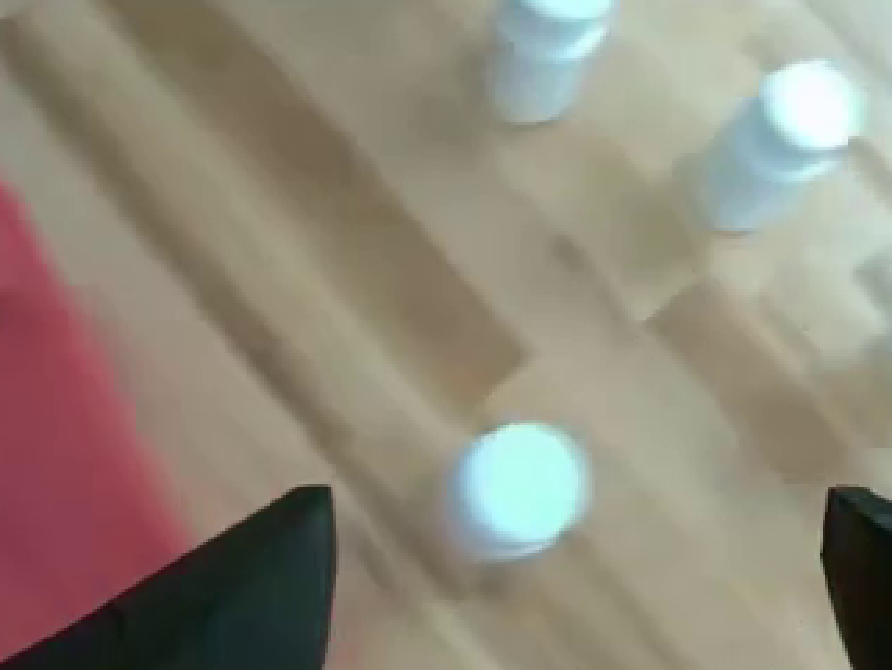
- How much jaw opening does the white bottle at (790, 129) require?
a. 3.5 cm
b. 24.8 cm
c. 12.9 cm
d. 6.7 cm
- a
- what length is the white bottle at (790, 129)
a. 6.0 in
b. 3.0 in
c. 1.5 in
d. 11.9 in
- b
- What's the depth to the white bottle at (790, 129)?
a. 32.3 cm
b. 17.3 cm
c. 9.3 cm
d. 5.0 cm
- a
